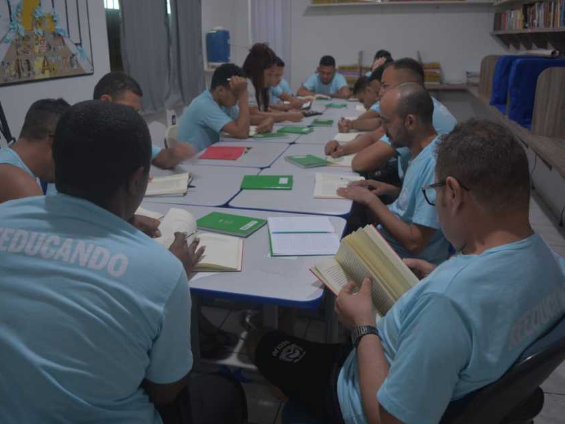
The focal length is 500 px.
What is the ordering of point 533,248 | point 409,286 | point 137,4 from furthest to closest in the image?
point 137,4 > point 409,286 > point 533,248

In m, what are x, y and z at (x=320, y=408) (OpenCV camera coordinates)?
(0.09, 0.46, 1.16)

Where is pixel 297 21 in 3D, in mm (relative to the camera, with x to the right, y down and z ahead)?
(205, -2595, 6824)

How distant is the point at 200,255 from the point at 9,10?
8.18 ft

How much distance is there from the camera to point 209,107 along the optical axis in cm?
327

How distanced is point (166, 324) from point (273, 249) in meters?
0.73

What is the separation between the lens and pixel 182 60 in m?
5.34

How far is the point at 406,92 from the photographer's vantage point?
6.27ft

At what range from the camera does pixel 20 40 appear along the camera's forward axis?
3076 mm

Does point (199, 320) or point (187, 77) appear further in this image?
point (187, 77)

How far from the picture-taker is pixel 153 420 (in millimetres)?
926

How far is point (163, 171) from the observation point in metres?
2.56

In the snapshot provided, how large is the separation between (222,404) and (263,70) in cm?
370

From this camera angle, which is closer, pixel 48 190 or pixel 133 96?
pixel 48 190

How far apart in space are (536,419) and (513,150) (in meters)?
1.31

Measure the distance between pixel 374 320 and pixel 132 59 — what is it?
406 centimetres

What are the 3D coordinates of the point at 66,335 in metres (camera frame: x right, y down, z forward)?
(-0.33, 0.19, 0.75)

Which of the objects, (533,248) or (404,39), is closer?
(533,248)

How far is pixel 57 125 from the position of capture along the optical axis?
896 millimetres

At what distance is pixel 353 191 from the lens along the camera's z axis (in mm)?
2029

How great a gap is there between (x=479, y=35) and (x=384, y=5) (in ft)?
4.14

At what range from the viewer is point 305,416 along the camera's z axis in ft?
3.80

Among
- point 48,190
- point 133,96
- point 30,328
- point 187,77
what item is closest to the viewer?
point 30,328
